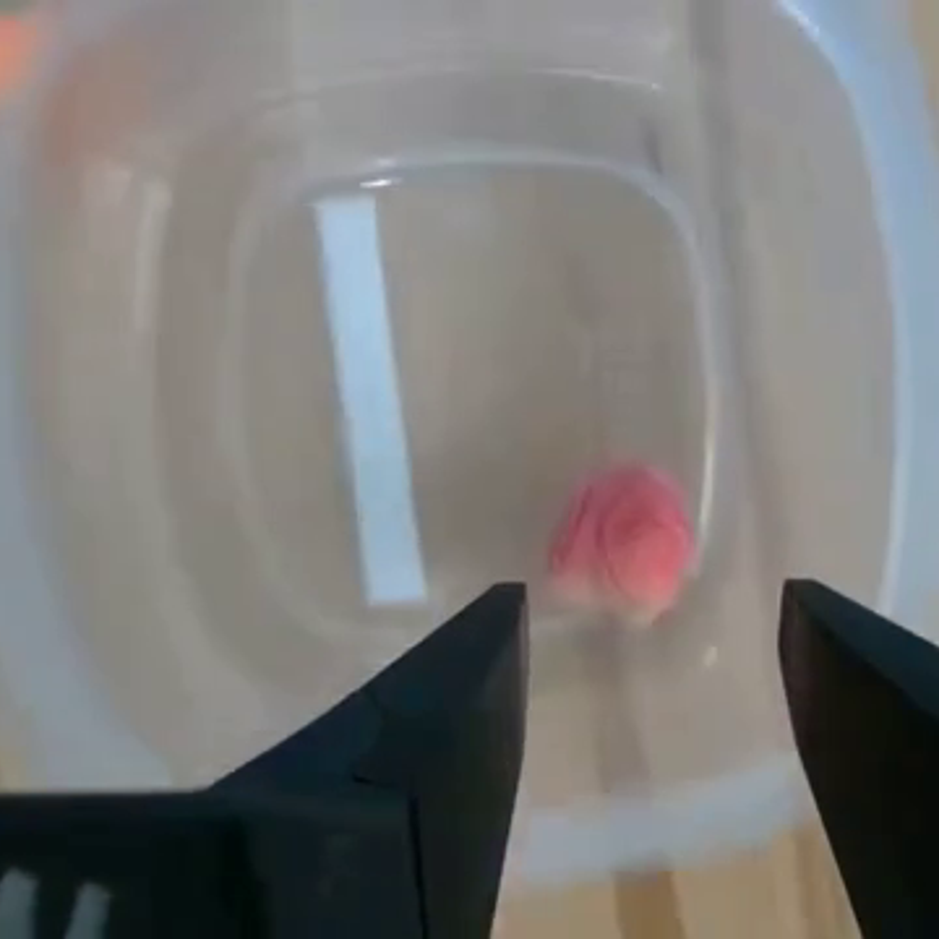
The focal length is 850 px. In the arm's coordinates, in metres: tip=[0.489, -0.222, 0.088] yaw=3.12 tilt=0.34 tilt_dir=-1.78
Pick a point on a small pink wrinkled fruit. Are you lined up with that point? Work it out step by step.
Small pink wrinkled fruit: at (624, 543)
Spot straight below the gripper: (610, 550)
Error right in the image ≈ 0.004 m
Error up in the image ≈ 0.002 m
Image right, in the arm's axes = (cos(yaw), sin(yaw)) = (cos(3.12), sin(3.12)) = (-1.000, 0.022)
Image up, in the arm's axes = (-sin(yaw), cos(yaw)) = (-0.022, -1.000)
Move = error right × image right + error up × image up = 0.004 × (-1.000, 0.022) + 0.002 × (-0.022, -1.000) = (-0.004, -0.002) m
New position = tip + move = (0.489, -0.222) + (-0.004, -0.002) = (0.485, -0.224) m
Length of the move = √((-0.004)² + (-0.002)²) = 0.004 m
Lined up (within 0.02 m)? 0.004 < 0.02, so yes
